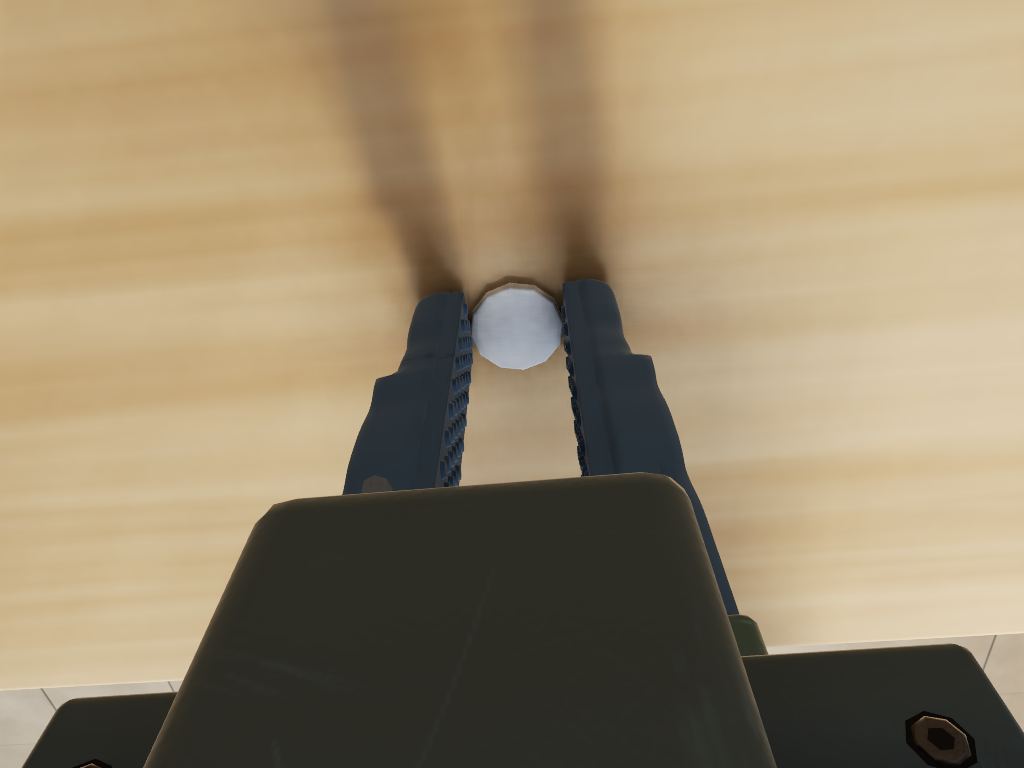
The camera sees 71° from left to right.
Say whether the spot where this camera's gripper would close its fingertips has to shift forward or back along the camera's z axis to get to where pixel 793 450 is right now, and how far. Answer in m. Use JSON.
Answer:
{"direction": "forward", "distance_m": 0.019}

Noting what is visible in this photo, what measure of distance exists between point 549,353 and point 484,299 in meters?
0.02

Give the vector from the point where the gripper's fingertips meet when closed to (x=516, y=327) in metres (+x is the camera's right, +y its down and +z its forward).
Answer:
(0.000, 0.002, -0.002)

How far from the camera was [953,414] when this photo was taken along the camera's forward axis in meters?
0.18

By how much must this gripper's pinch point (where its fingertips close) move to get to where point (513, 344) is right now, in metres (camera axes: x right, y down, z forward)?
(-0.001, 0.006, 0.001)

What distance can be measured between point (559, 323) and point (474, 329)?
20 mm

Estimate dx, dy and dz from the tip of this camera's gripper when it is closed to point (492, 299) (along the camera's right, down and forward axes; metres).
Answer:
(-0.005, -0.004, -0.005)

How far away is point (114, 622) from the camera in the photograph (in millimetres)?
224

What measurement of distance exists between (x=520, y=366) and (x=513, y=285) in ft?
0.07

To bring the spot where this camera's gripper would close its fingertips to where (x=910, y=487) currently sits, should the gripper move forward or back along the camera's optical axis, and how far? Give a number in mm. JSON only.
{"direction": "forward", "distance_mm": 25}

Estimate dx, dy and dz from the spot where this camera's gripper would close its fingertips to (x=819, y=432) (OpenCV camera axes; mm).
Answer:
(78, 28, 16)

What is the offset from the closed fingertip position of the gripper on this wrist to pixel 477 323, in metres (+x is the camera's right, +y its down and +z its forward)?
(-0.009, 0.001, -0.002)

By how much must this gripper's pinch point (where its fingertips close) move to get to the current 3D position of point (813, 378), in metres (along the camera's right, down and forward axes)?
(0.073, 0.014, 0.008)

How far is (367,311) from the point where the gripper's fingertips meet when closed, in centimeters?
3.5

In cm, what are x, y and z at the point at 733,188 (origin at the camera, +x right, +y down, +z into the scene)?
(4.7, -4.2, 15.2)

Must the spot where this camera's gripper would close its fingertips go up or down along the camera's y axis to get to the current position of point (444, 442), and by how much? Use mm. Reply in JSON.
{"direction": "down", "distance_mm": 25}

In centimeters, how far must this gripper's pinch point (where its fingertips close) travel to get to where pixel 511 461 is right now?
4.2

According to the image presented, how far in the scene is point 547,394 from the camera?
0.589 ft

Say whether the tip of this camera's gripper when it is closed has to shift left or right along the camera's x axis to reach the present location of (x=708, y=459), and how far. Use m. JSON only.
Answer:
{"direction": "right", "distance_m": 0.051}

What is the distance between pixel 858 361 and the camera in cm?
17.4
